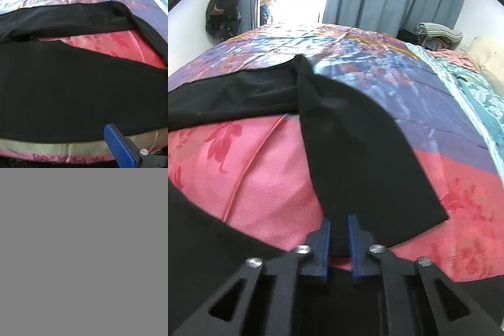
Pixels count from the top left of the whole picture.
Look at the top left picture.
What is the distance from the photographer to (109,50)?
1.067ft

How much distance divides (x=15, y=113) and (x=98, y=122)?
0.151 meters

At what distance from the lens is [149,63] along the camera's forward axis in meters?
0.333

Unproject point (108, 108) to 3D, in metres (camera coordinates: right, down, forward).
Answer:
(0.049, 0.045, 0.241)

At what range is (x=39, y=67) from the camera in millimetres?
249

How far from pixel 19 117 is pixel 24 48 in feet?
0.524

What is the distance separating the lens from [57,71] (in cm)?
25.3

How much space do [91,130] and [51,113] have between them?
7.8cm

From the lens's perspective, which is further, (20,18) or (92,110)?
(20,18)

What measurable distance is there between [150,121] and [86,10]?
15.33 inches

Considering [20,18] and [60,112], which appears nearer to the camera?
[60,112]

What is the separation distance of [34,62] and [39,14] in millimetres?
203

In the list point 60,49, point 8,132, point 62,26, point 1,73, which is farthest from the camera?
point 62,26

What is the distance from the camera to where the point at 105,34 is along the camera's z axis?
0.360m

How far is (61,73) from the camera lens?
25.3 cm

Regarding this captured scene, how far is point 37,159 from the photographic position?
193mm

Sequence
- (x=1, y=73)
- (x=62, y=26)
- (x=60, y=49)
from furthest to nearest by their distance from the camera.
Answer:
(x=62, y=26) > (x=60, y=49) > (x=1, y=73)

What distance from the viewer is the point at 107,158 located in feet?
0.717

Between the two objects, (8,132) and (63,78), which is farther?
(63,78)

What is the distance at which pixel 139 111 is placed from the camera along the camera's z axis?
0.250 metres

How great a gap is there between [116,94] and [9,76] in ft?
0.727

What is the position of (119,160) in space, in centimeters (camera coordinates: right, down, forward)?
(3.1, 5.6, 8.3)

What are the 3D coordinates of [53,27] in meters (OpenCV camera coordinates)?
(-0.076, -0.153, 0.313)
